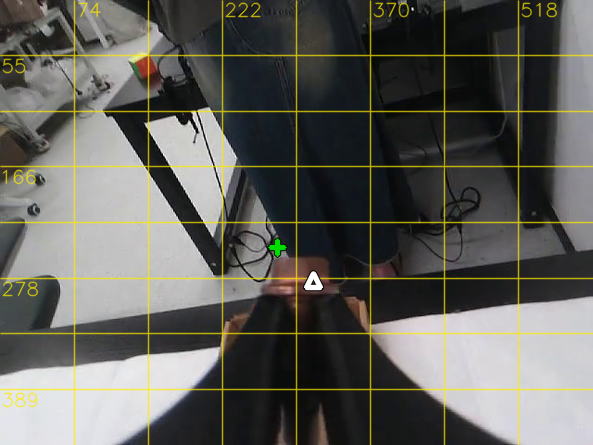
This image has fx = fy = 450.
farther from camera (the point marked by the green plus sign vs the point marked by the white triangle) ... the point marked by the green plus sign
